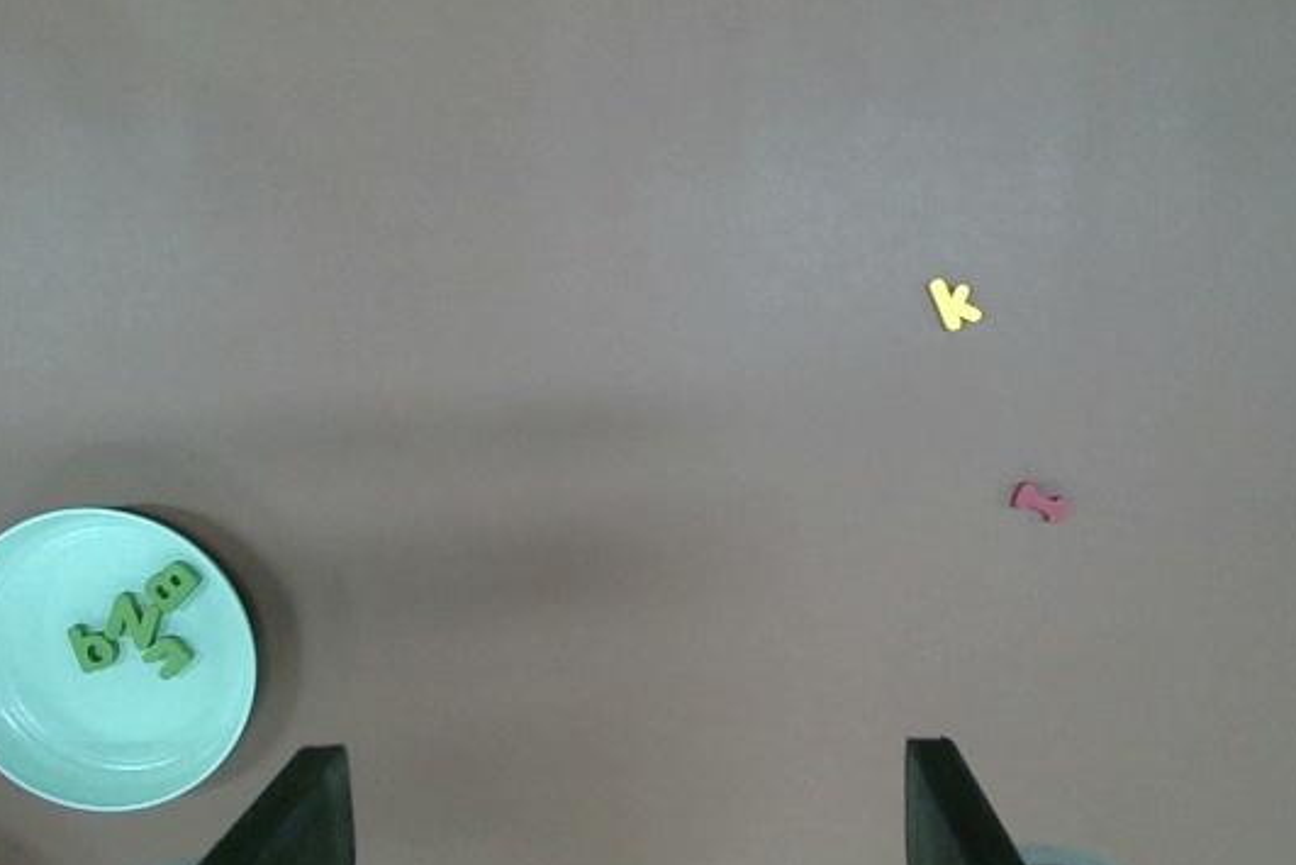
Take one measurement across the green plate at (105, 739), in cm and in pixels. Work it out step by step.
Actual span ≈ 19.4 cm
Opposite edges: (98, 510), (98, 810)
Span in the image = 810 - 510 = 300 px
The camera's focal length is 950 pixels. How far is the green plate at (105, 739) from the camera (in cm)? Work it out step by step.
Distance = focal length · actual span / span in the image = 950 · 19.4 / 300 = 61.4 cm
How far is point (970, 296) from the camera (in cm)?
58.3
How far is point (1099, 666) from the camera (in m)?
0.609
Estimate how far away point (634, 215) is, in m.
0.580
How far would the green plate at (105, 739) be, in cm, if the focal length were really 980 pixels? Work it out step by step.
Distance = focal length · actual span / span in the image = 980 · 19.4 / 300 = 63.4 cm
